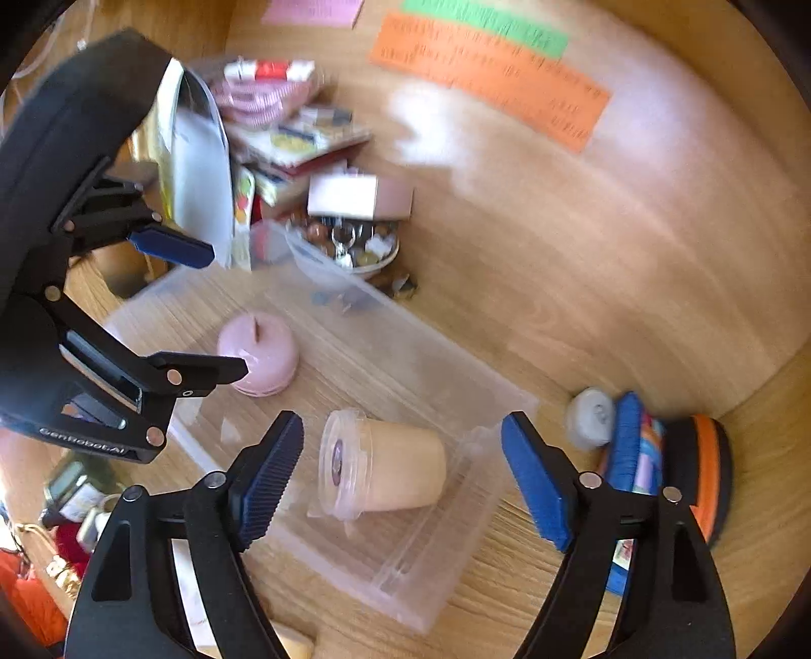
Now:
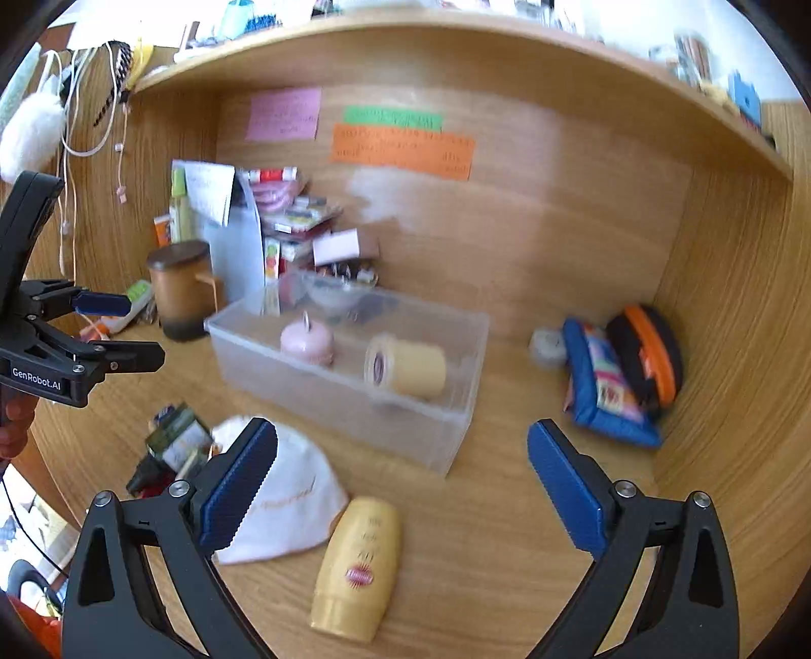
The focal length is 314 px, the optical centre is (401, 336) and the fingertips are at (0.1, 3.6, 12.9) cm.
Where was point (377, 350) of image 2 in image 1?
[338, 436]
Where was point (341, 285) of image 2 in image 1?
[331, 262]
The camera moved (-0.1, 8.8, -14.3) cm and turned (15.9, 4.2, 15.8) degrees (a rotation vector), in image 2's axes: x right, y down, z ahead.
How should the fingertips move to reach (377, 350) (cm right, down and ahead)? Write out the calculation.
In image 1: (338, 436)
Lens distortion: small
Without the rotation = (338, 436) rotated by (-15.9, -4.2, -15.8) degrees = (350, 566)
Disparity in y = 566 - 350 = 216 px
Pixels from centre = 566 - 336 = 230 px
Depth = (focal length * move down - pixels from centre * move ahead) / disparity = (314 * 8.8 - 230 * (-14.3)) / 216 = (2763.2 - (-3289)) / 216 = 6052.2 / 216 = 28.0 cm
Right of the camera = (x - centre x) * depth / focal length = (377 - 401) * 28.0 / 314 = -2.1 cm
Down from the camera = (y - centre y) * depth / focal length = (350 - 336) * 28.0 / 314 = 1.2 cm
From the fingertips = (right, down, depth) - fingertips = (-2.1, 1.2, 28.0) - (0.1, 3.6, 12.9) = (-2.2, -2.4, 15.1) cm
Between the fingers? no
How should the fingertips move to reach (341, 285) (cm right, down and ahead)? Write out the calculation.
In image 1: (331, 262)
Lens distortion: small
Without the rotation = (331, 262) rotated by (-15.9, -4.2, -15.8) degrees = (302, 374)
Disparity in y = 374 - 285 = 89 px
Pixels from centre = 374 - 336 = 38 px
Depth = (focal length * move down - pixels from centre * move ahead) / disparity = (314 * 8.8 - 38 * (-14.3)) / 89 = (2763.2 - (-543.4)) / 89 = 3306.6 / 89 = 37.2 cm
Right of the camera ≈ -7.3 cm
Down from the camera ≈ -6.2 cm
From the fingertips = (right, down, depth) - fingertips = (-7.3, -6.2, 37.2) - (0.1, 3.6, 12.9) = (-7.4, -9.8, 24.3) cm
Between the fingers? no
